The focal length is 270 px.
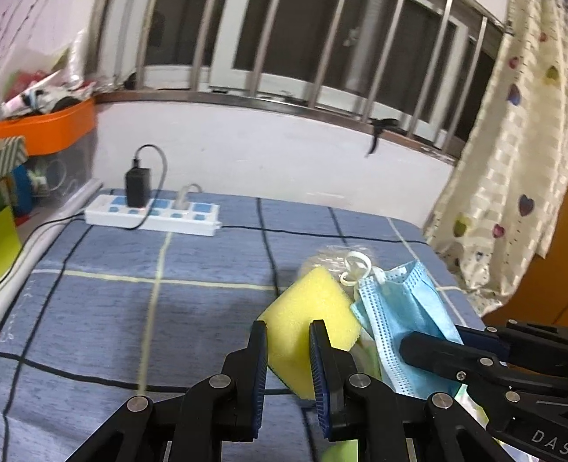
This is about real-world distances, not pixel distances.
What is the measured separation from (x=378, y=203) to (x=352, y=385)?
0.73 m

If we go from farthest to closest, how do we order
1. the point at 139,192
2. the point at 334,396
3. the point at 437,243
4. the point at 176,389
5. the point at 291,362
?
the point at 437,243 → the point at 139,192 → the point at 176,389 → the point at 291,362 → the point at 334,396

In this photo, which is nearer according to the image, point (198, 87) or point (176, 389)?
point (176, 389)

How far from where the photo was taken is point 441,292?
1.475 ft

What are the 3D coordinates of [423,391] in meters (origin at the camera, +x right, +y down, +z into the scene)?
(0.074, 0.082, 0.110)

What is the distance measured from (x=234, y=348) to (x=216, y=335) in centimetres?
2.9

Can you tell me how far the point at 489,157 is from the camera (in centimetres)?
57.8

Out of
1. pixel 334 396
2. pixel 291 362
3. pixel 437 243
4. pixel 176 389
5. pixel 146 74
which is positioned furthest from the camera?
pixel 437 243

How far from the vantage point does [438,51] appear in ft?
1.71

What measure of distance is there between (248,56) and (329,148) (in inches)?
12.43

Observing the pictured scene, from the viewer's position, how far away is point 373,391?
0.07m

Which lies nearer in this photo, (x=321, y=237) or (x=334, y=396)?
(x=334, y=396)

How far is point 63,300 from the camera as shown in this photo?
10.42 inches

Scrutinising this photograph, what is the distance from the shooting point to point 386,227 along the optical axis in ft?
2.05

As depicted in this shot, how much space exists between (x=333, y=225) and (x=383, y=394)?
51.6cm

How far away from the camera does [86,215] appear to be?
0.41 metres

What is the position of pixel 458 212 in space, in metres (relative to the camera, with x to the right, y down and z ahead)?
(0.523, -0.069, 0.695)

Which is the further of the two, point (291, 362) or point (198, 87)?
point (198, 87)

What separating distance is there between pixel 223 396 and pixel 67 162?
0.64 m

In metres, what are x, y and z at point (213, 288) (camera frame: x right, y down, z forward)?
(-0.097, 0.078, 0.357)

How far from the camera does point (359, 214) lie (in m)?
0.64

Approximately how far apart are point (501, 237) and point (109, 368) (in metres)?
1.02

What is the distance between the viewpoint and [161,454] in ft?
0.17
